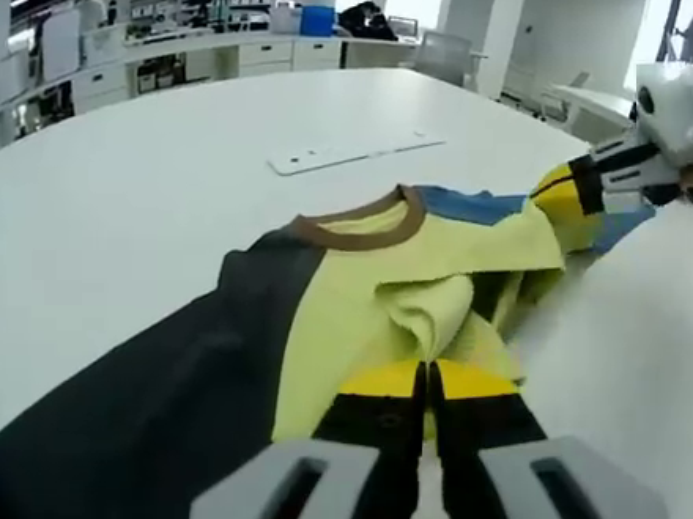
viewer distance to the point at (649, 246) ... 0.31 m
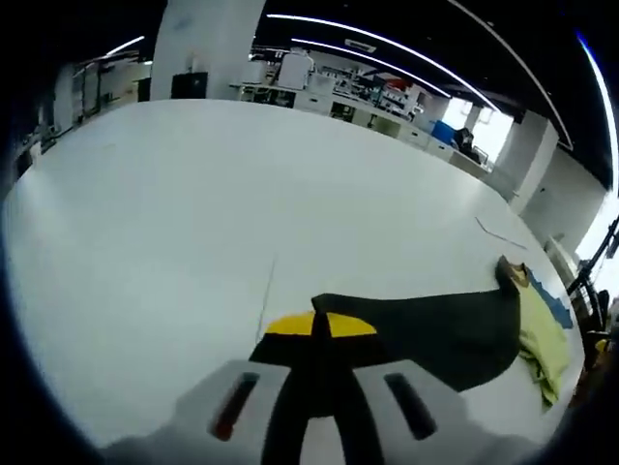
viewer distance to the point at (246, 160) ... 0.30 m
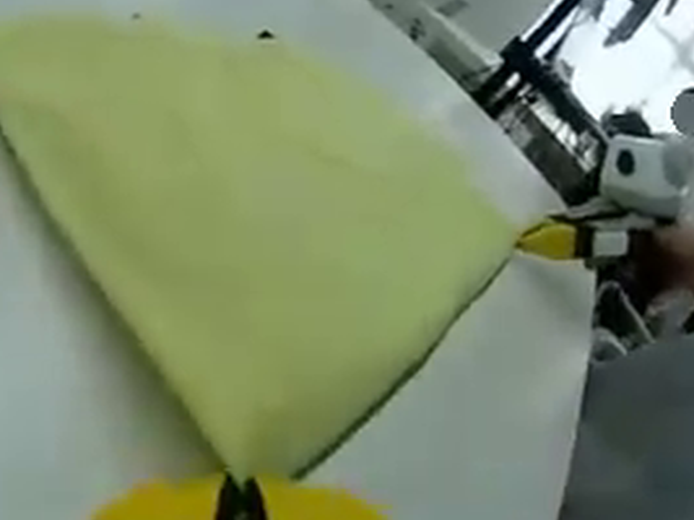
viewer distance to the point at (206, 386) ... 0.14 m
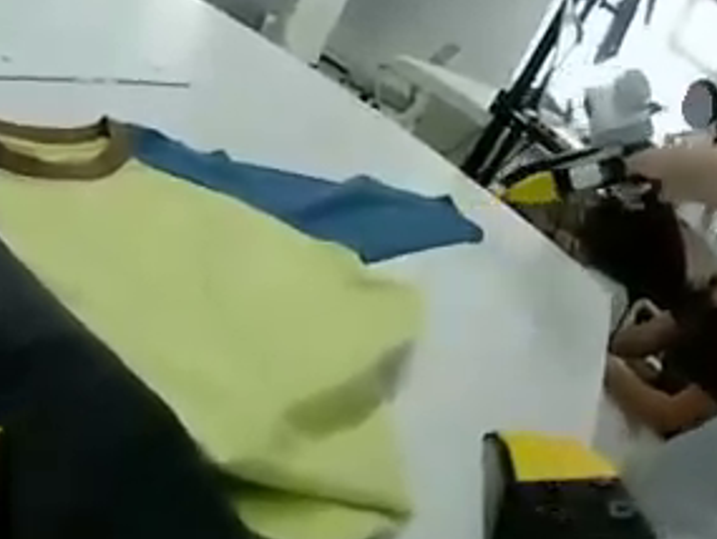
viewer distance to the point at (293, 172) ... 0.51 m
